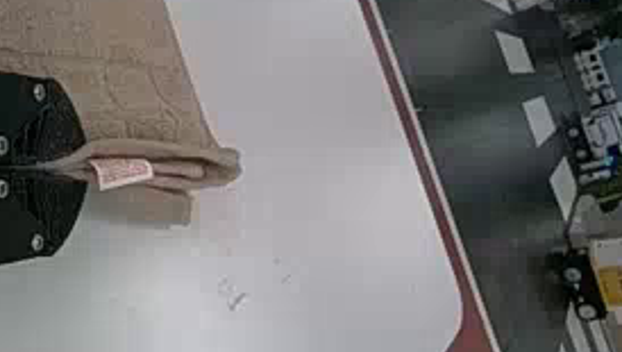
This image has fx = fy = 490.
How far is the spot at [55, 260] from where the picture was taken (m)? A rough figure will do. Roughly 0.20 m
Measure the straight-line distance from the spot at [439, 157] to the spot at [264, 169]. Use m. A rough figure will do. Roughly 3.22 m
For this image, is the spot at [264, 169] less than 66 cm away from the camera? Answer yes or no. Yes
